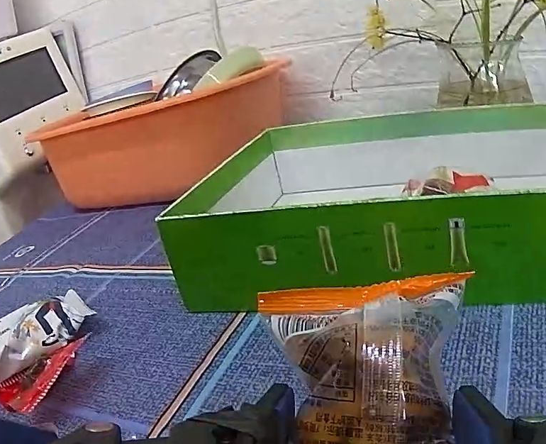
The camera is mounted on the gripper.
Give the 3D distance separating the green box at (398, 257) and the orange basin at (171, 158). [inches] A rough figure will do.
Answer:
13 in
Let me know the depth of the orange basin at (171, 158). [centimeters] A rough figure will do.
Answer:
56 cm
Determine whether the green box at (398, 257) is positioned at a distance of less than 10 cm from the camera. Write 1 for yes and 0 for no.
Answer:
0
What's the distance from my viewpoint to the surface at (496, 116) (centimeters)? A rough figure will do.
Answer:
42 cm
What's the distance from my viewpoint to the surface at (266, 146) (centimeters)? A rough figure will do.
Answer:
50 cm
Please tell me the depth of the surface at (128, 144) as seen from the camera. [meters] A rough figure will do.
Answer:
0.56 m
